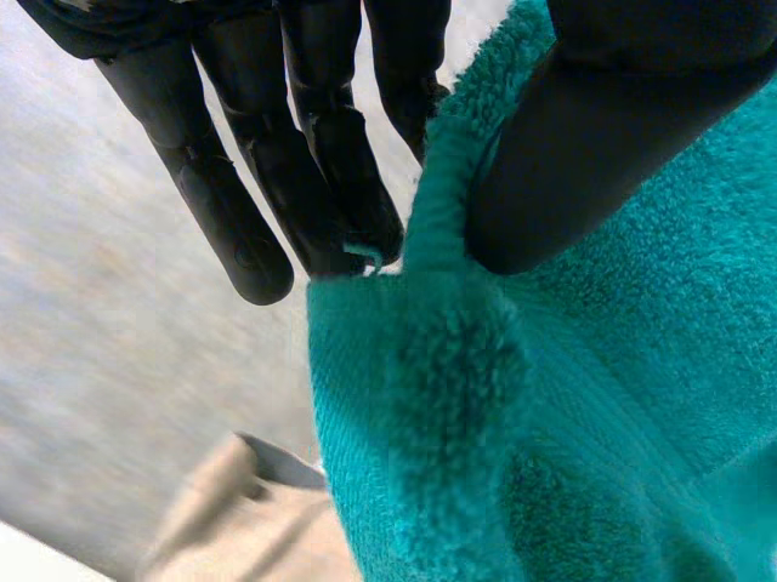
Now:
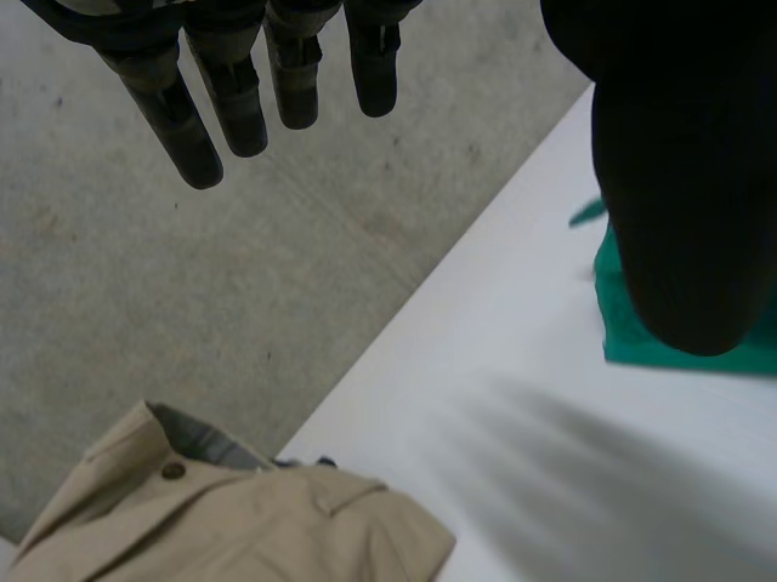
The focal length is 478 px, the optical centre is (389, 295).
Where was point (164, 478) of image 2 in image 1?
[249, 499]
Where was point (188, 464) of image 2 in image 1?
[267, 486]
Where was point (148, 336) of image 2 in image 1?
[196, 362]
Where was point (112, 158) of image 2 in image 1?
[164, 197]
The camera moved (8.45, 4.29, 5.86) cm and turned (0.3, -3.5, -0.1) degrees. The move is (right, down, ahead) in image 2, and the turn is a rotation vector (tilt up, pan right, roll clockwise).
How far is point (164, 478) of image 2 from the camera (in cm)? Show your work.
Same point in image 1: (249, 499)
Lens distortion: small
Corrected for the turn = (249, 499) rotated by (-0.3, 3.5, 0.1) degrees = (280, 498)
Parallax in x = 280 - 164 = 116 px
Pixels from centre = 280 - 389 = -109 px
Depth = (focal length * move right - pixels from centre * move ahead) / parallax = (478 * 8.45 - (-109) * 5.86) / 116 = (4039.1 - (-638.74)) / 116 = 4677.84 / 116 = 40.3 cm
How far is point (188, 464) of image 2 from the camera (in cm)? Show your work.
Same point in image 1: (267, 486)
Lens distortion: small
Corrected for the turn = (267, 486) rotated by (-0.3, 3.5, 0.1) degrees = (297, 486)
Parallax in x = 297 - 188 = 109 px
Pixels from centre = 297 - 389 = -92 px
Depth = (focal length * move right - pixels from centre * move ahead) / parallax = (478 * 8.45 - (-92) * 5.86) / 109 = (4039.1 - (-539.12)) / 109 = 4578.22 / 109 = 42.0 cm
